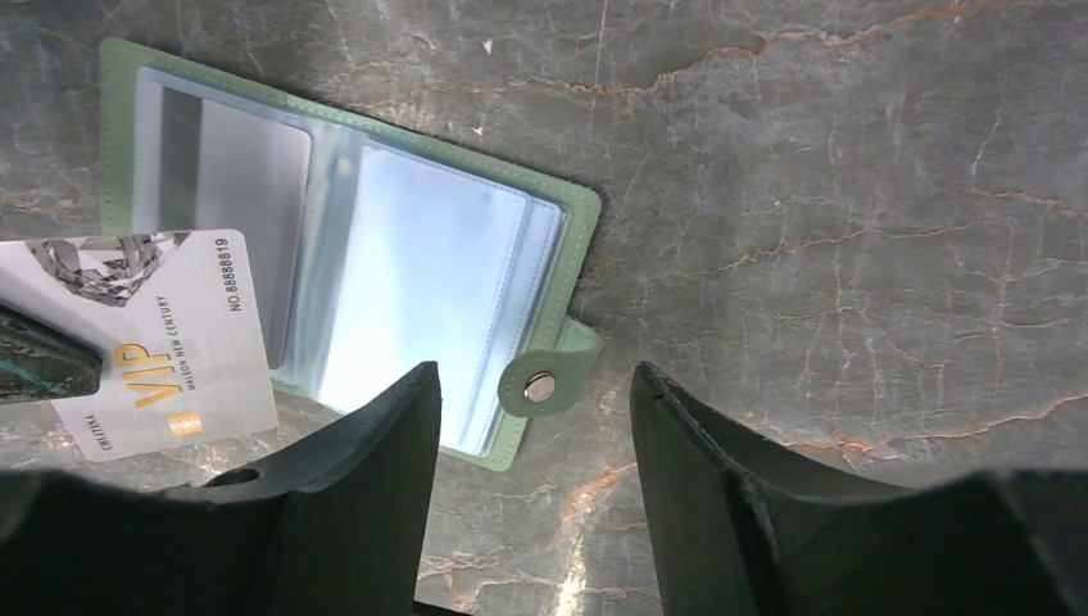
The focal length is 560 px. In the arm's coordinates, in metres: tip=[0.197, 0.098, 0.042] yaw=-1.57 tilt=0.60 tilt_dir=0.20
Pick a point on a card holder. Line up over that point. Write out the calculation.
Card holder: at (386, 289)
Going straight down, the gripper lands at: (550, 328)
Error right in the picture ≈ -0.053 m
Error up in the picture ≈ 0.013 m
Picture right, in the arm's axes = (cos(yaw), sin(yaw)) = (cos(-1.57), sin(-1.57)) = (0.001, -1.000)
Picture up, in the arm's axes = (-sin(yaw), cos(yaw)) = (1.000, 0.001)
Move = error right × picture right + error up × picture up = -0.053 × (0.001, -1.000) + 0.013 × (1.000, 0.001) = (0.013, 0.053) m
Target = tip + move = (0.197, 0.098) + (0.013, 0.053) = (0.210, 0.151) m
Distance to move = √(0.013² + 0.053²) = 0.055 m
Lined up to begin with (within 0.02 m)? 0.055 ≥ 0.02, so no
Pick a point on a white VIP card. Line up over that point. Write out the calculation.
White VIP card: at (145, 294)
Going straight down, the gripper lands at: (550, 328)
Error right in the picture ≈ -0.099 m
Error up in the picture ≈ 0.022 m
Picture right, in the arm's axes = (cos(yaw), sin(yaw)) = (cos(-1.57), sin(-1.57)) = (0.001, -1.000)
Picture up, in the arm's axes = (-sin(yaw), cos(yaw)) = (1.000, 0.001)
Move = error right × picture right + error up × picture up = -0.099 × (0.001, -1.000) + 0.022 × (1.000, 0.001) = (0.022, 0.099) m
Target = tip + move = (0.197, 0.098) + (0.022, 0.099) = (0.219, 0.197) m
Distance to move = √(0.022² + 0.099²) = 0.101 m
Lined up to begin with (within 0.02 m)? 0.101 ≥ 0.02, so no
